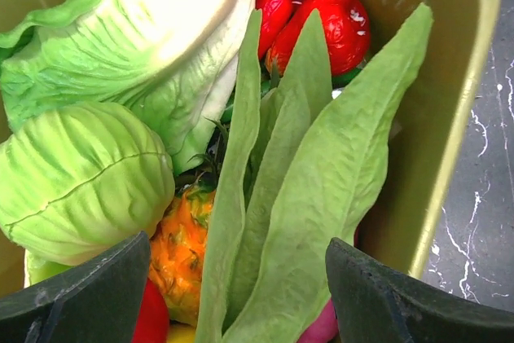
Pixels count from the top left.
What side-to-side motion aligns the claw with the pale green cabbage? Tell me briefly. Something like 7.3 centimeters left.
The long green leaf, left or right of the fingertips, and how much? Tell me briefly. 2.5 centimeters right, approximately.
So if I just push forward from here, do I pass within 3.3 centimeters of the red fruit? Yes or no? no
